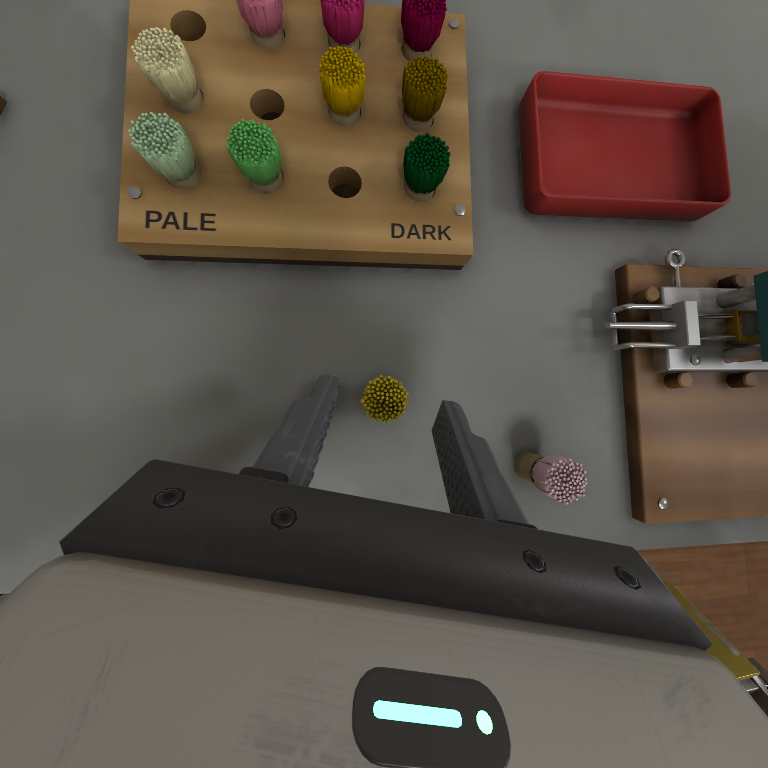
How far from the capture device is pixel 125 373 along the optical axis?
0.20m

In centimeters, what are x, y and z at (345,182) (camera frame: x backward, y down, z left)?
(-21.5, -14.8, 2.8)

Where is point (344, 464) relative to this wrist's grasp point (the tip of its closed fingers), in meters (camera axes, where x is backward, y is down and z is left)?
(-0.058, 0.047, 0.030)

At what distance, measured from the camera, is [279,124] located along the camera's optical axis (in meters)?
0.20

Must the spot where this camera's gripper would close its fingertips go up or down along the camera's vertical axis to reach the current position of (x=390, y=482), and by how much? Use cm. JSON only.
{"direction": "down", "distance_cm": 6.1}

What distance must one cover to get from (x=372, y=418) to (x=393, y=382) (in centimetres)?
2.5

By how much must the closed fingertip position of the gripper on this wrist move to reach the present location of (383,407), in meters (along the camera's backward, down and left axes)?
(-0.021, 0.003, 0.002)

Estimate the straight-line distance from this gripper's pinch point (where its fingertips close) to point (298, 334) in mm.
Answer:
100

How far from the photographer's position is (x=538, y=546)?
6.3 centimetres

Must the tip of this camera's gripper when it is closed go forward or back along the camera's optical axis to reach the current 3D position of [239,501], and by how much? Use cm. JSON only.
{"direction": "back", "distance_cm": 9.6}

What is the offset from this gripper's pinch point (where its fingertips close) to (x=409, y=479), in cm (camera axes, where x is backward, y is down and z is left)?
(-6.2, 5.9, -1.7)

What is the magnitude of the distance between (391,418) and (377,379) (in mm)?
25

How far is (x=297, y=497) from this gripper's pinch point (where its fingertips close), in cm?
9.5

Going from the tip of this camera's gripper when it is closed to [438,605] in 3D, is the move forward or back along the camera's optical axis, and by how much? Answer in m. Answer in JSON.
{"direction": "back", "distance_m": 0.104}

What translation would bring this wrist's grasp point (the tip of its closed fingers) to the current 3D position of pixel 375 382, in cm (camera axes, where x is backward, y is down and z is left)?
(-2.1, -1.2, 0.7)

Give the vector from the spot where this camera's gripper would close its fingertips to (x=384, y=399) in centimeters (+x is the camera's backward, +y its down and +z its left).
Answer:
(-2.2, -0.2, 0.2)

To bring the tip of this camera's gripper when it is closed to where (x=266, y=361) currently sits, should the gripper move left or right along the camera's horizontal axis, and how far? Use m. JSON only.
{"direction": "left", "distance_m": 0.086}

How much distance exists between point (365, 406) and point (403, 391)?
2.5 cm

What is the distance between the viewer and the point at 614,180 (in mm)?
244

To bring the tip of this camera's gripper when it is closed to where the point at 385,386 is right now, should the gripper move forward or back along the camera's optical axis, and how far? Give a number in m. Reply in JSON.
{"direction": "forward", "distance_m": 0.023}
